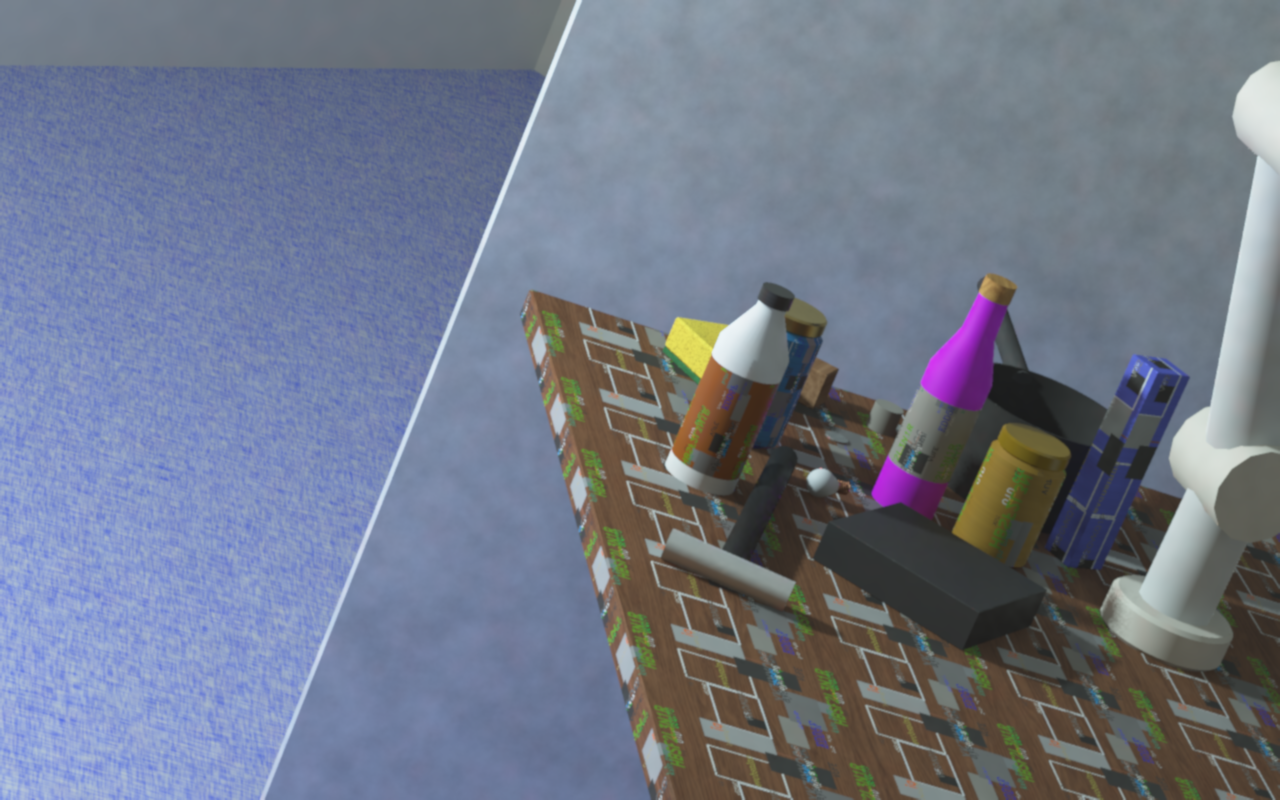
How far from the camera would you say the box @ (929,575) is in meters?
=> 3.47 m
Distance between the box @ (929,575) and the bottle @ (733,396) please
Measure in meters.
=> 0.23 m
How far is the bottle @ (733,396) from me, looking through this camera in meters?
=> 3.54 m
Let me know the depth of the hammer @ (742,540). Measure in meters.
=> 3.42 m
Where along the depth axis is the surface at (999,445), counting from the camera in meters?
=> 3.66 m
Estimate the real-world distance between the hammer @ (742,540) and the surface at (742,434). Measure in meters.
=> 0.16 m
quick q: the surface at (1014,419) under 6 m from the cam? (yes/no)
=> yes
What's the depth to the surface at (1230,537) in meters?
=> 3.58 m
